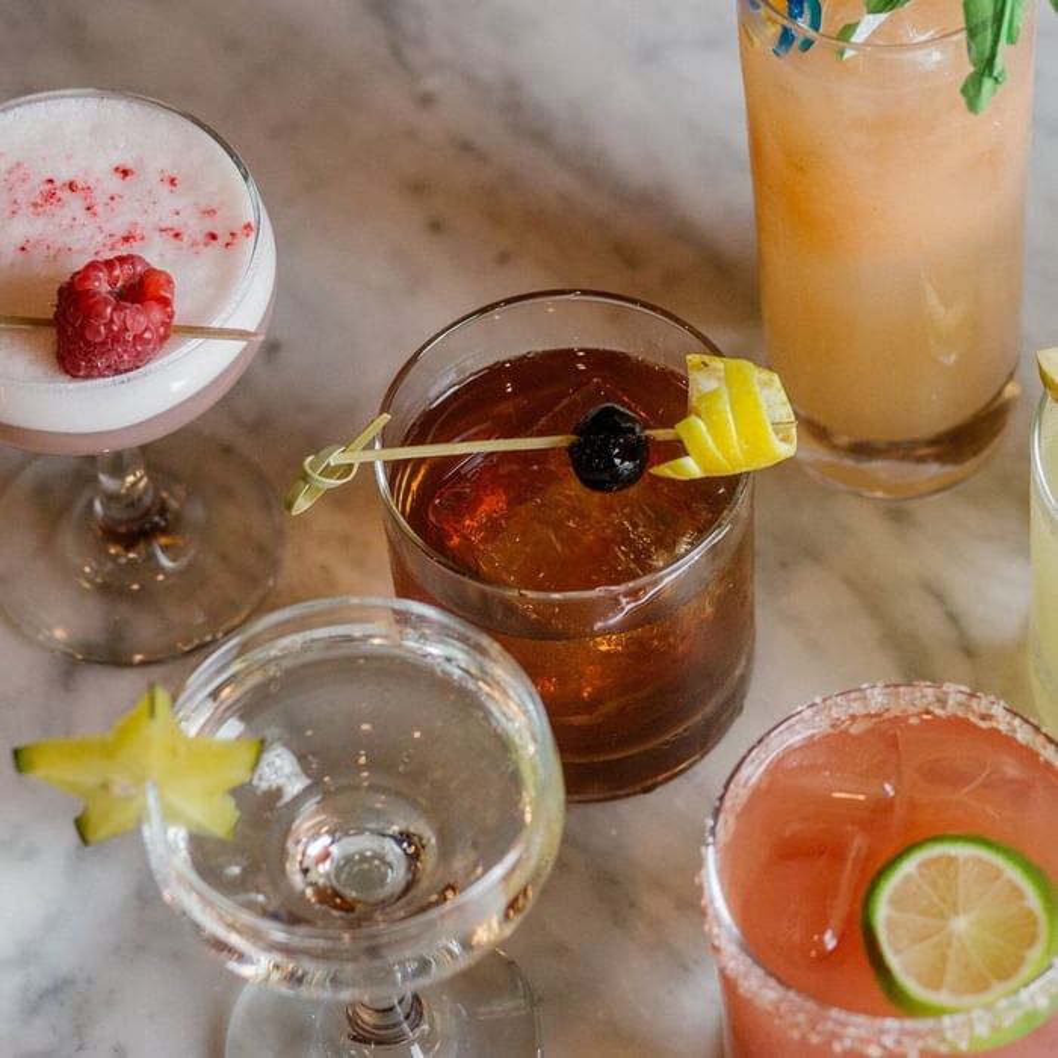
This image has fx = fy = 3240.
Compute the depth of the fresh raspberry in camera coordinates.
Options: 145.8cm | 20.4cm | 39.3cm | 75.7cm
75.7cm
How wide does the fresh raspberry measure?
Options: 4.3cm | 2.7cm
2.7cm
will need to grip the coupe glass located at (371, 835), how wide is it
Options: 9.9cm | 4.1cm | 6.4cm | 15.3cm
9.9cm
Let me know the length of the wooden skewer with garnish located at (612, 437).
Options: 10.9cm | 2.3cm | 5.0cm
10.9cm
Measure the width of the lime wheel garnish located at (957, 924) from the image.
Options: 8.5cm | 4.0cm
4.0cm
